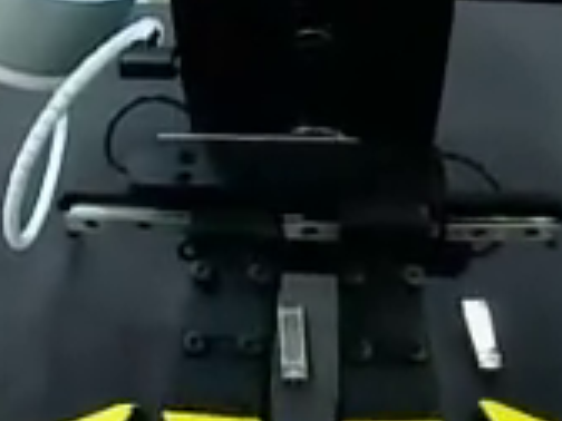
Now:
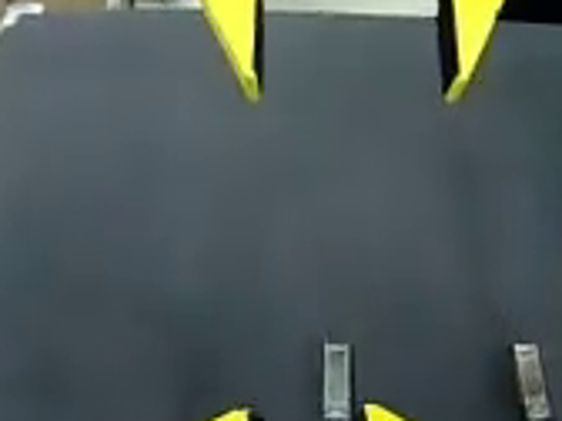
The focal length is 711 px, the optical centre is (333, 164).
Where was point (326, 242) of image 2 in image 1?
hidden
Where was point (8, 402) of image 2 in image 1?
out of view
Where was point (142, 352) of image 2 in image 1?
[104, 327]
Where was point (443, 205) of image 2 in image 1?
hidden
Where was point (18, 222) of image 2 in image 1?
out of view
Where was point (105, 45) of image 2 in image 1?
hidden
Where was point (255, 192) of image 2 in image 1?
hidden
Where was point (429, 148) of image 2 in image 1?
hidden
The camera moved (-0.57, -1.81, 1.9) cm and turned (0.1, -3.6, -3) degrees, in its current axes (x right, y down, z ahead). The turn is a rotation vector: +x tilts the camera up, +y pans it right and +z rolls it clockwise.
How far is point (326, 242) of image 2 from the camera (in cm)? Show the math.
In image 1: hidden, so can't triangulate
Depth by eye ≈ 48.0 cm
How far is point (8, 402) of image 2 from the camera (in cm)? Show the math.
In image 1: out of view, so can't triangulate
Depth by eye ≈ 37.2 cm
